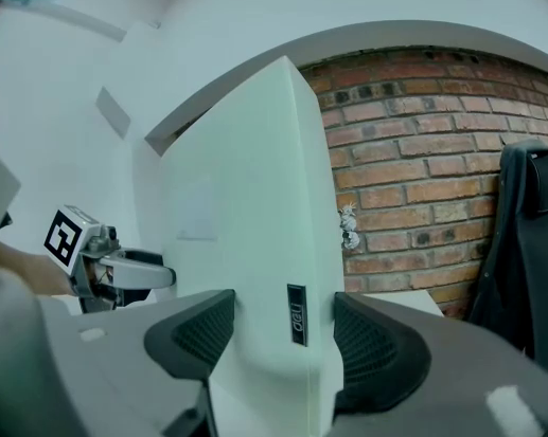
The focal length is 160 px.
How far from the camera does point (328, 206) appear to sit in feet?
0.305

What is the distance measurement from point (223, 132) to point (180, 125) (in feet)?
2.134

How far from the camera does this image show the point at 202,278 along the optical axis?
0.121 m

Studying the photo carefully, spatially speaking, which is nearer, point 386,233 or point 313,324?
point 313,324

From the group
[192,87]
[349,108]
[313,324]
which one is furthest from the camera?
[192,87]

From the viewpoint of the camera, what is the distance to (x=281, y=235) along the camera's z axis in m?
0.083

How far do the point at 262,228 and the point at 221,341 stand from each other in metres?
0.070

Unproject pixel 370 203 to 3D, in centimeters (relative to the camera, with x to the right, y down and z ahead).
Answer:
(24.5, -3.7, 36.6)

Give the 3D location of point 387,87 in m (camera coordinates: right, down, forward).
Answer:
(0.304, -0.358, 0.296)

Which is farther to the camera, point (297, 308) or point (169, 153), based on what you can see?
point (169, 153)

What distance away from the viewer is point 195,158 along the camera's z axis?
0.386 ft

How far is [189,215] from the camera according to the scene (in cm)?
12.5

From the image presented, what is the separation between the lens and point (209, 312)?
2.73 inches

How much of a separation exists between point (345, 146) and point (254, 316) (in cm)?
42.8

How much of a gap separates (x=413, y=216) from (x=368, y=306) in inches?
15.90

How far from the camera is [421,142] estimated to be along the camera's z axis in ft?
0.942

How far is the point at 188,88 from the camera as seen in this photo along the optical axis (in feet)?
1.288

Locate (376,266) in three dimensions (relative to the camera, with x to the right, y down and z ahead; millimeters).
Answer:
(274, 130, 373)

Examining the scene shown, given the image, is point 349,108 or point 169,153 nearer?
point 169,153

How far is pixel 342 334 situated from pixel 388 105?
50.7cm

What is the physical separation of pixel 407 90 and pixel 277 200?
525mm

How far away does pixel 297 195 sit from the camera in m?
0.077

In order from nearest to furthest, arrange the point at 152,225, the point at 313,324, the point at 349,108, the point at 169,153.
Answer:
the point at 313,324 → the point at 169,153 → the point at 349,108 → the point at 152,225
